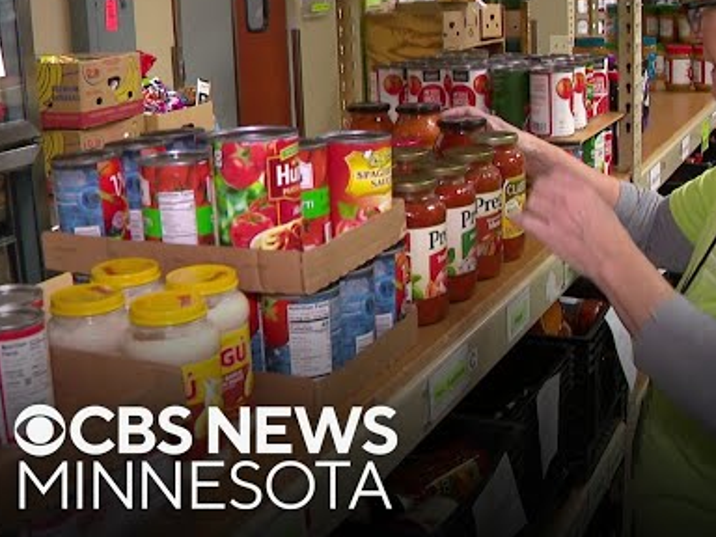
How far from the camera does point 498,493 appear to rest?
1.88 meters

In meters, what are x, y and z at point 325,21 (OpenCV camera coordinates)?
(-0.23, -1.77, 7.63)

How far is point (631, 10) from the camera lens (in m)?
2.76

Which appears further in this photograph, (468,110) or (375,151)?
(468,110)

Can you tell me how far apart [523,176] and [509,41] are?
536 centimetres

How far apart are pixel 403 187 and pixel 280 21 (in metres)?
5.97

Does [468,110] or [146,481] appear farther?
[468,110]

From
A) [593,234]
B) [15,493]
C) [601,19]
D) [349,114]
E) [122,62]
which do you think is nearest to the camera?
[15,493]

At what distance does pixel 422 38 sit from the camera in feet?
11.8

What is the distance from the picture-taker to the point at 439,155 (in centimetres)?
196

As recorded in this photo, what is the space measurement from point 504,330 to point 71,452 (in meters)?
0.92

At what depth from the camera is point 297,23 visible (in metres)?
7.37

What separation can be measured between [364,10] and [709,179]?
2.02 meters

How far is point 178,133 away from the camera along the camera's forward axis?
1688 mm

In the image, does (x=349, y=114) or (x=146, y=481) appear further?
(x=349, y=114)

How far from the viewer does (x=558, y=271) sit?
220 cm

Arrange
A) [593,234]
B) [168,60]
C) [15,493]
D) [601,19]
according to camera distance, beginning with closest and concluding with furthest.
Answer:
[15,493] → [593,234] → [601,19] → [168,60]

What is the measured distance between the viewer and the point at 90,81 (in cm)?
406

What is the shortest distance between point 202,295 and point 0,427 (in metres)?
0.28

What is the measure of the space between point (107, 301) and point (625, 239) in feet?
2.24

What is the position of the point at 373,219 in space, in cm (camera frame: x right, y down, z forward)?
(2, -7, 150)

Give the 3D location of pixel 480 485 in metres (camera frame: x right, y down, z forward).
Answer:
(0.21, 0.37, 1.84)

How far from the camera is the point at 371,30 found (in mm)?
3752
